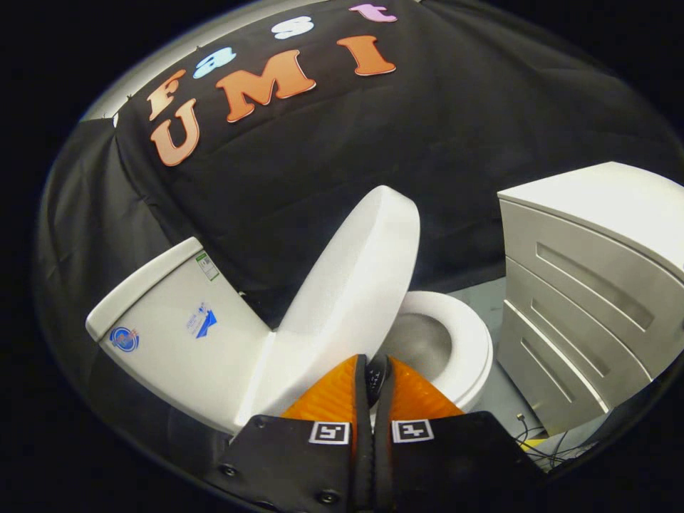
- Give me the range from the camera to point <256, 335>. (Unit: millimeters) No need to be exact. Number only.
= 582
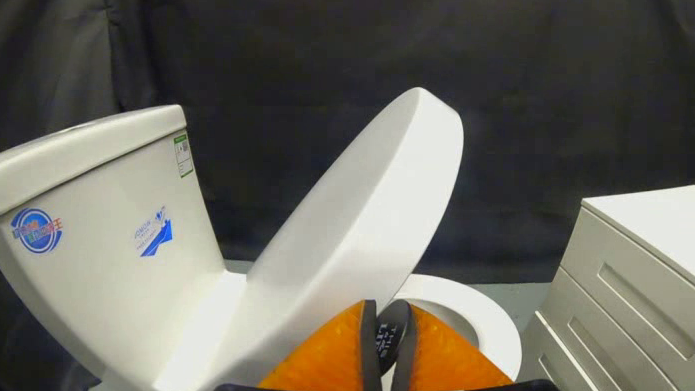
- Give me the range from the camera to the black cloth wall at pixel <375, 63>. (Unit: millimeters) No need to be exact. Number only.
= 958
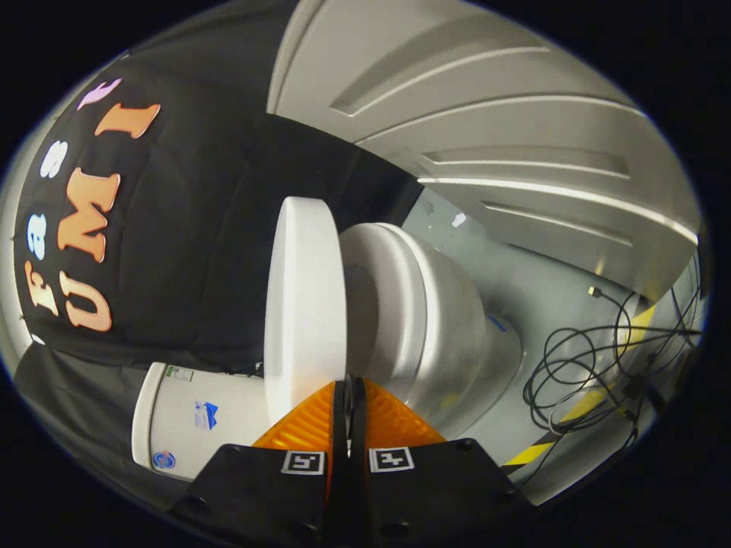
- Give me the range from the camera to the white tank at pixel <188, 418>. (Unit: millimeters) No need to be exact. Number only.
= 319
